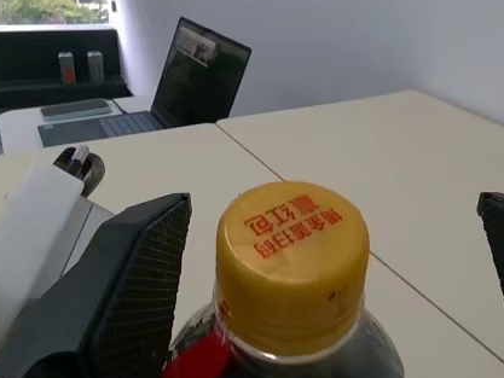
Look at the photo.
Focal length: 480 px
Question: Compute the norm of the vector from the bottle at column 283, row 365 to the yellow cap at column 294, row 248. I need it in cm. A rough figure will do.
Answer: Close to 2 cm.

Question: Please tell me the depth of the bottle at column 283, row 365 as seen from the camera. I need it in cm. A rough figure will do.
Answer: About 8 cm.

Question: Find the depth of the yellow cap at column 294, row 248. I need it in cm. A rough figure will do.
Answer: Roughly 8 cm.

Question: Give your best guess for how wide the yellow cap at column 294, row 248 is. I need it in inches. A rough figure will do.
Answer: Best guess: 1 in.

